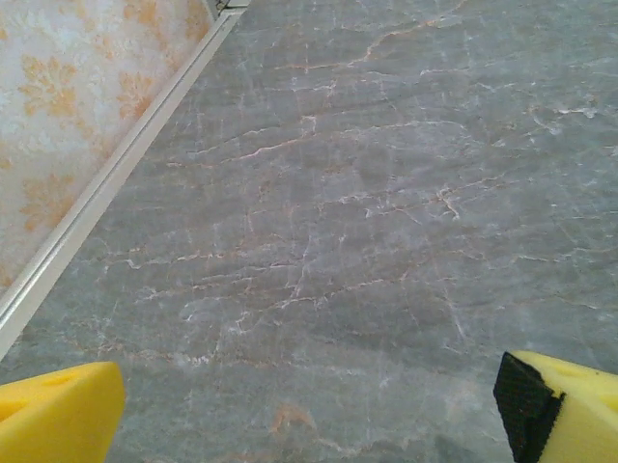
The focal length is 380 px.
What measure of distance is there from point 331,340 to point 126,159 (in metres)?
0.223

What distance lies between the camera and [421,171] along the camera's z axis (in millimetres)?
231

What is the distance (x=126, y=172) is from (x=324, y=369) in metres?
0.214

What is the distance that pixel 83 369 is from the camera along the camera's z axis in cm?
8.3

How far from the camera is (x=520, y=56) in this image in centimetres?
27.0

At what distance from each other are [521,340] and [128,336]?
197 millimetres

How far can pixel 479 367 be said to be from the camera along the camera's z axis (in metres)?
0.164

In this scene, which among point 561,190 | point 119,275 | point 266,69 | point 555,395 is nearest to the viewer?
point 555,395

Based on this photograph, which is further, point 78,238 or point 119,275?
point 78,238

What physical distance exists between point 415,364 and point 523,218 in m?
0.098

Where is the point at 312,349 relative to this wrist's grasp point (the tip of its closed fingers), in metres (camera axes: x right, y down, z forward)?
(0.003, 0.022, 0.090)

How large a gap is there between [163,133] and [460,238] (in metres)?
0.234

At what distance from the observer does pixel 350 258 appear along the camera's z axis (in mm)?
207

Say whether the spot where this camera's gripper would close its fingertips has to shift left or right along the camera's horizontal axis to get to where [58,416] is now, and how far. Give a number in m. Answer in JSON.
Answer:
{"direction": "left", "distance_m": 0.048}

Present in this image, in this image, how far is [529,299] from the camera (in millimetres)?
176

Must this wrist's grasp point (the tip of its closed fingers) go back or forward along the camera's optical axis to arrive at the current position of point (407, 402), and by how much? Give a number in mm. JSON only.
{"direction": "forward", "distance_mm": 69}

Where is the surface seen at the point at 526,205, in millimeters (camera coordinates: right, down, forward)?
(120, -14, 203)

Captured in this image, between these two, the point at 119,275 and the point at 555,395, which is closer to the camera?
the point at 555,395

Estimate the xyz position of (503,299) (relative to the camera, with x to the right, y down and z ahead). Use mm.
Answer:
(94, 32, 179)

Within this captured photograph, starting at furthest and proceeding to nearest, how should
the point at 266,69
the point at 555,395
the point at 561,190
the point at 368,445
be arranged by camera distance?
the point at 266,69
the point at 561,190
the point at 368,445
the point at 555,395

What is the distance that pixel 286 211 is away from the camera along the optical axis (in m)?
0.233

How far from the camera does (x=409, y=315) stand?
7.21 inches

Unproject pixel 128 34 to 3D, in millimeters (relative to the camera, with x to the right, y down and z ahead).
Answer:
(-173, -196, 371)

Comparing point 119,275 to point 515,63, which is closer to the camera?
point 119,275

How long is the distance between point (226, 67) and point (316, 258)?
22.0cm

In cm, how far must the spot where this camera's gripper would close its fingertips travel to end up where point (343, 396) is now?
8.6

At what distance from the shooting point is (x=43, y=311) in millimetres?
228
